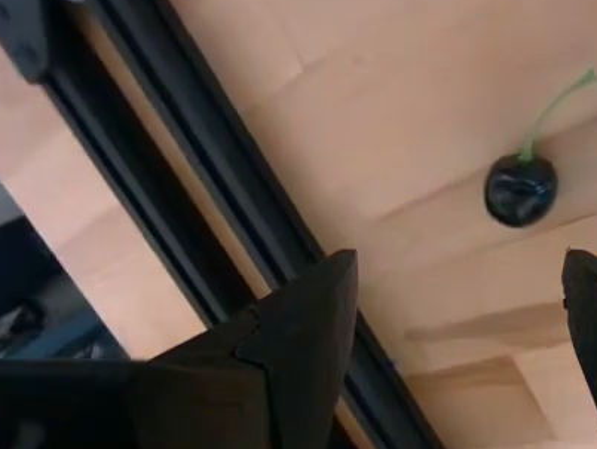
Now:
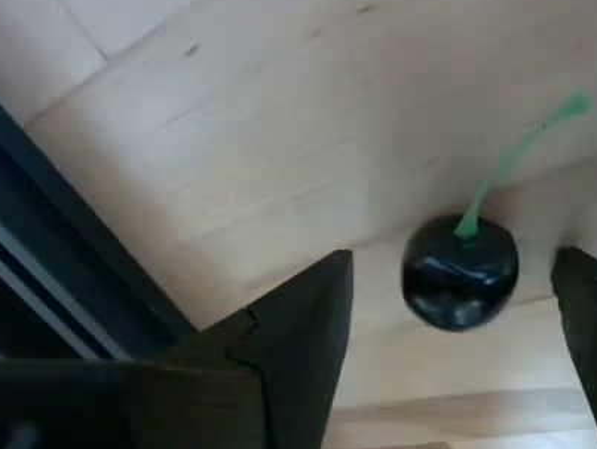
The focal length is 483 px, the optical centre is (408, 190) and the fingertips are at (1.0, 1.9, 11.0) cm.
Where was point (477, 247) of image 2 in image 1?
[531, 168]
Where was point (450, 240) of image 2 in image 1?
[515, 162]
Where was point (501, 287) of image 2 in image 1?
[546, 198]
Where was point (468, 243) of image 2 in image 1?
[526, 165]
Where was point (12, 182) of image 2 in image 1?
[231, 148]
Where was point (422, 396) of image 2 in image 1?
[492, 311]
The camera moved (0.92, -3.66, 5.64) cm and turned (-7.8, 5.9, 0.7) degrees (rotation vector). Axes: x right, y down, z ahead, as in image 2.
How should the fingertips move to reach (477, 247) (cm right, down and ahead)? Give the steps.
In image 1: (531, 168)
Lens distortion: small
Corrected for the turn = (531, 168) rotated by (7.8, -5.9, -0.7) degrees = (480, 101)
Disparity in y = 101 - 247 = -146 px
Pixels from centre = 101 - 190 = -89 px
Depth = (focal length * move down - pixels from centre * move ahead) / disparity = (483 * (-3.66) - (-89) * 5.64) / (-146) = (-1767.78 - (-501.96)) / (-146) = -1265.82 / (-146) = 8.7 cm
Right of the camera = (x - centre x) * depth / focal length = (477 - 408) * 8.7 / 483 = 1.2 cm
Down from the camera = (y - centre y) * depth / focal length = (247 - 190) * 8.7 / 483 = 1.0 cm
From the fingertips = (right, down, depth) - fingertips = (1.2, 1.0, 8.7) - (1.0, 1.9, 11.0) = (0.2, -0.9, -2.3) cm
Between the fingers? maybe
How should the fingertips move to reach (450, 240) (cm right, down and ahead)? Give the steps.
In image 1: (515, 162)
Lens distortion: small
Corrected for the turn = (515, 162) rotated by (7.8, -5.9, -0.7) degrees = (464, 95)
Disparity in y = 95 - 240 = -145 px
Pixels from centre = 95 - 190 = -95 px
Depth = (focal length * move down - pixels from centre * move ahead) / disparity = (483 * (-3.66) - (-95) * 5.64) / (-145) = (-1767.78 - (-535.8)) / (-145) = -1231.98 / (-145) = 8.5 cm
Right of the camera = (x - centre x) * depth / focal length = (450 - 408) * 8.5 / 483 = 0.7 cm
Down from the camera = (y - centre y) * depth / focal length = (240 - 190) * 8.5 / 483 = 0.9 cm
From the fingertips = (right, down, depth) - fingertips = (0.7, 0.9, 8.5) - (1.0, 1.9, 11.0) = (-0.3, -1.0, -2.5) cm
Between the fingers? no
